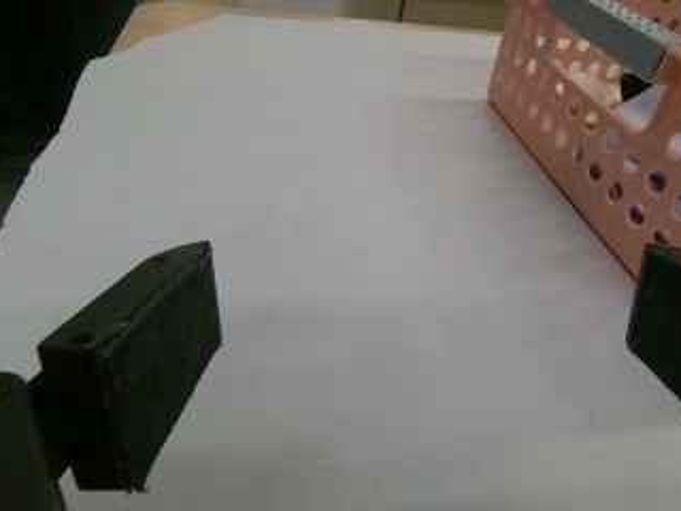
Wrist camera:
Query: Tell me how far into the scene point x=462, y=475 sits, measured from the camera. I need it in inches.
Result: Roughly 4.8 inches.
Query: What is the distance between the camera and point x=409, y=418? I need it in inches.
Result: About 5.3 inches from the camera.
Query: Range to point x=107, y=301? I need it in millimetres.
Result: The camera is 74 millimetres from point x=107, y=301.
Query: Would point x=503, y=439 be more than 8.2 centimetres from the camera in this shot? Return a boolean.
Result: True
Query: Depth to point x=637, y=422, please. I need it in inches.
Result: That's 5.4 inches.
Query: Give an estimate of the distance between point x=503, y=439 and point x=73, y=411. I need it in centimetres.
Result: I'd say 11.1 centimetres.
